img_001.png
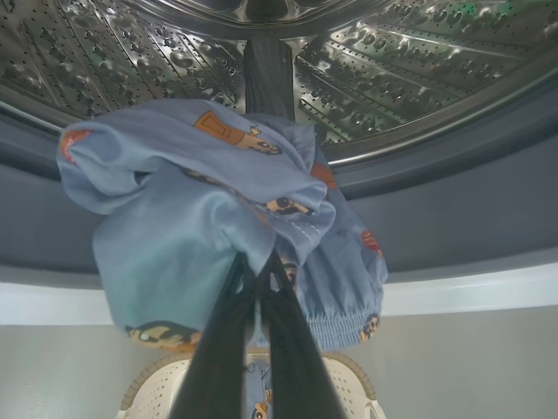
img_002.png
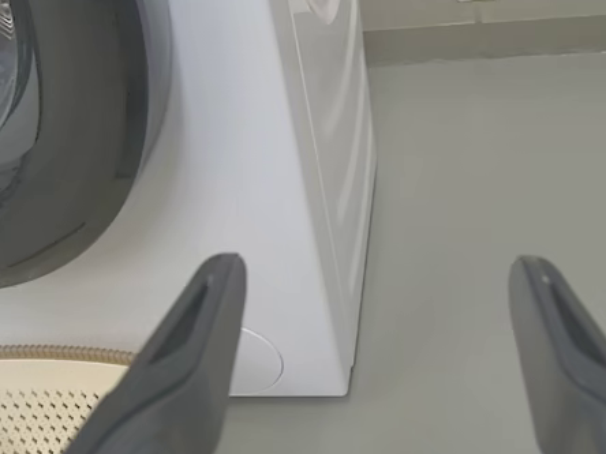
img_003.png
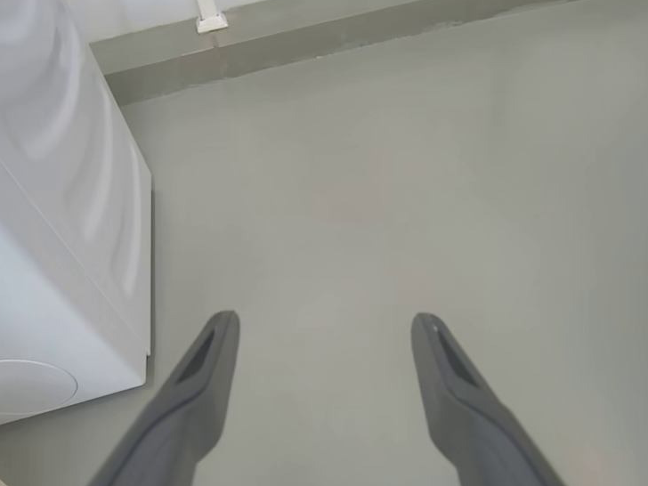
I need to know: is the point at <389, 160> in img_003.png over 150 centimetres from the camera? no
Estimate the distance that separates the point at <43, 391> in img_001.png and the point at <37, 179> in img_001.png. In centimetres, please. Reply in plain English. The point at <43, 391> in img_001.png and the point at <37, 179> in img_001.png are 39.3 centimetres apart.
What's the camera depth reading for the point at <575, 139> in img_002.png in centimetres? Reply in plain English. In camera coordinates, the point at <575, 139> in img_002.png has a depth of 97.9 centimetres.
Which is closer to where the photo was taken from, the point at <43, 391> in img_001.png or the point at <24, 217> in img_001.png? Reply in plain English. Of the point at <43, 391> in img_001.png and the point at <24, 217> in img_001.png, the one in front from the camera's view is the point at <24, 217> in img_001.png.
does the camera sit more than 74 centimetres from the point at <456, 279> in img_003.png no
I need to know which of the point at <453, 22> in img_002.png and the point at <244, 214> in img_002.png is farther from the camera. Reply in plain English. Comparing the point at <453, 22> in img_002.png with the point at <244, 214> in img_002.png, the object at greater depth is the point at <453, 22> in img_002.png.
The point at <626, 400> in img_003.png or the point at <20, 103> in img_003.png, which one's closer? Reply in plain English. From the camera's viewpoint, the closer of the point at <20, 103> in img_003.png and the point at <626, 400> in img_003.png is the point at <20, 103> in img_003.png.
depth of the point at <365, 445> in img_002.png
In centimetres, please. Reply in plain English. Relative to the camera, the point at <365, 445> in img_002.png sits at a depth of 64.3 centimetres.
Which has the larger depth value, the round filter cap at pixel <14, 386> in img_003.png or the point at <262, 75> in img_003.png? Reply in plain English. Of the round filter cap at pixel <14, 386> in img_003.png and the point at <262, 75> in img_003.png, the one with the larger depth is the point at <262, 75> in img_003.png.
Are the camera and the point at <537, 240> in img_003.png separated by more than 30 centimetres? yes
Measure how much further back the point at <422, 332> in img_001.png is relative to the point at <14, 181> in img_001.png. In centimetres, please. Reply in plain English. From the viewpoint, the point at <422, 332> in img_001.png is farther than the point at <14, 181> in img_001.png by approximately 38.7 centimetres.
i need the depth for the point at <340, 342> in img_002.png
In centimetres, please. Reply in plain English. The range from the camera to the point at <340, 342> in img_002.png is 63.3 centimetres.
